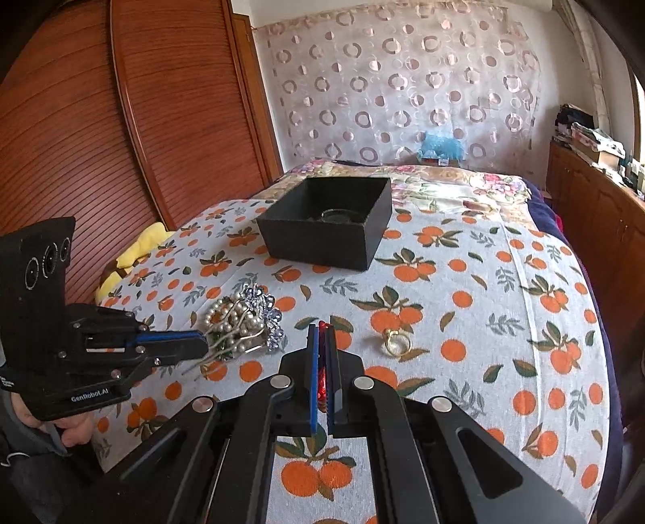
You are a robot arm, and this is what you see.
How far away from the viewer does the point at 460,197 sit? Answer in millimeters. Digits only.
959
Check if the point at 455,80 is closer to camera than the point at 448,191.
no
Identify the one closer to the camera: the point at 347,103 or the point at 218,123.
point at 218,123
